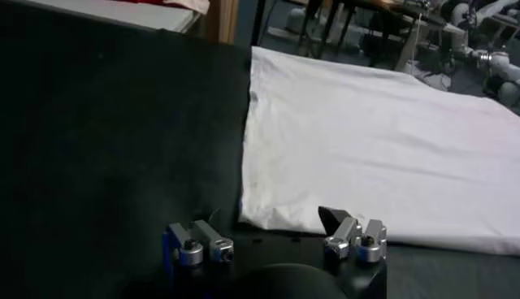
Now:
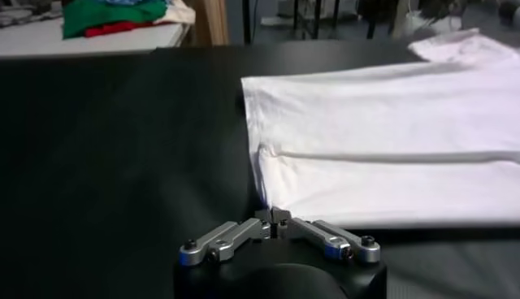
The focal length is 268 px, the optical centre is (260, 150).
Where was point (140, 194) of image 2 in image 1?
[106, 192]
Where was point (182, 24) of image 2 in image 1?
[193, 12]
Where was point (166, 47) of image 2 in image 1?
[172, 31]
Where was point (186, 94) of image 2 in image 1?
[184, 87]
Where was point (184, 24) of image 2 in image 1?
[195, 12]
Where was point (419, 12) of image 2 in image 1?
[417, 63]
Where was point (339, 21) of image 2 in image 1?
[341, 50]
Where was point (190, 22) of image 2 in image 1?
[201, 12]
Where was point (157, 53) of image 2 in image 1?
[160, 33]
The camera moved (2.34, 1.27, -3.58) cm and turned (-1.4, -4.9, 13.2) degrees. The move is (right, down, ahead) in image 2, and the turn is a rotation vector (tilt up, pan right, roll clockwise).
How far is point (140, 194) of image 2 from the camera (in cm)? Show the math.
Same point in image 1: (106, 192)
Lens distortion: small
With the camera's turn undone = (106, 192) rotated by (1.4, 4.9, -13.2) degrees = (148, 214)
Shift in y = 214 - 194 = 20 px
Pixels from centre = 214 - 150 = 64 px
Depth = (focal length * move down - pixels from centre * move ahead) / shift = (268 * 1.27 - 64 * (-3.58)) / 20 = (340.36 - (-229.12)) / 20 = 569.48 / 20 = 28.5 cm
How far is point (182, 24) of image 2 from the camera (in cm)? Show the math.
Same point in image 1: (193, 12)
Lens distortion: small
With the camera's turn undone = (193, 12) rotated by (1.4, 4.9, -13.2) degrees = (186, 23)
Shift in x = 186 - 182 = 4 px, too small to triangulate
Depth: about 80.6 cm
